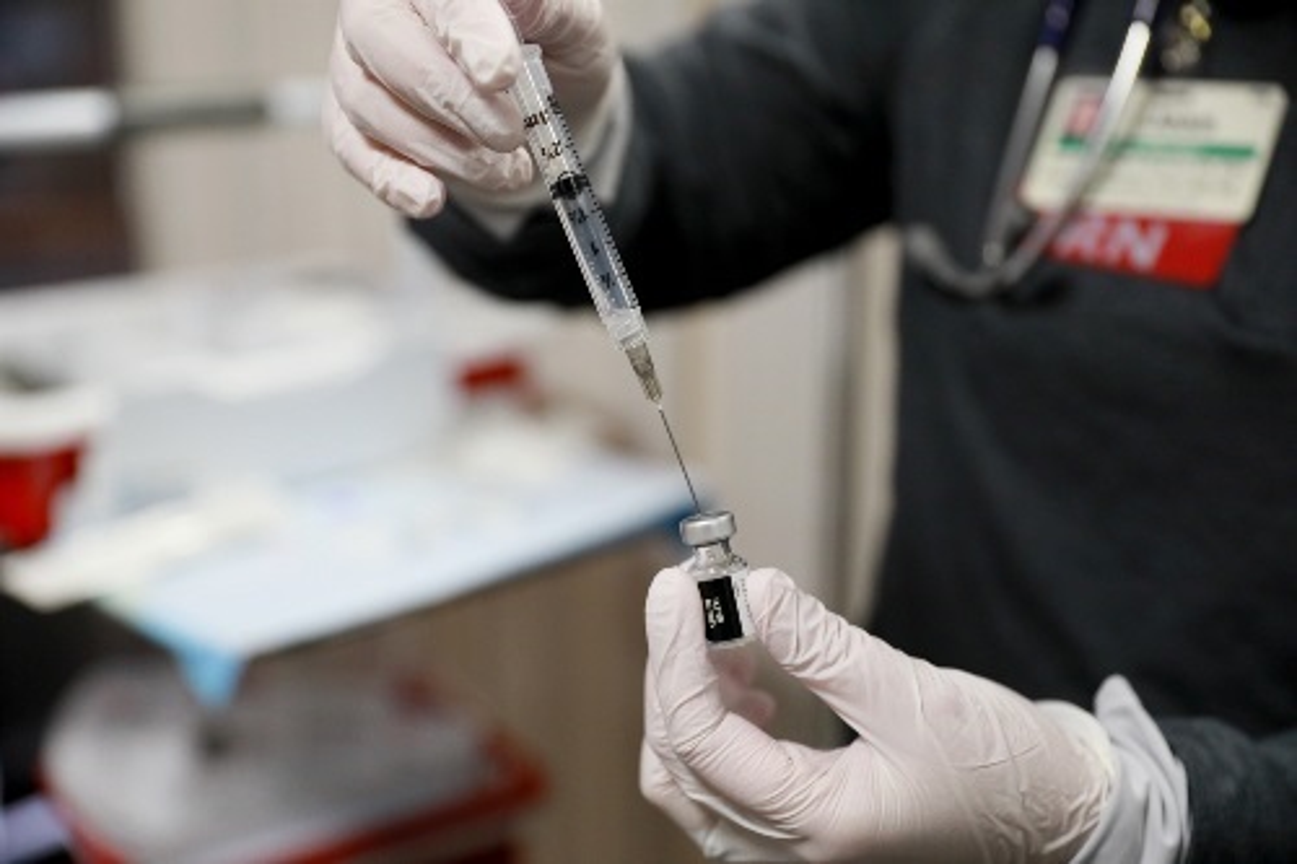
what is distance between pixel (963,3) and the identification badge located at (1158,175)
[inches] Format: JSON
Answer:
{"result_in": 4.2}
Distance of the vaccine vial from the lens (inches)? Format: JSON
Answer:
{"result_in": 21.9}
Between pixel (86,416) and the identification badge, which is further from where the shot was taken? Format: JSON
Answer:
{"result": "pixel (86,416)"}
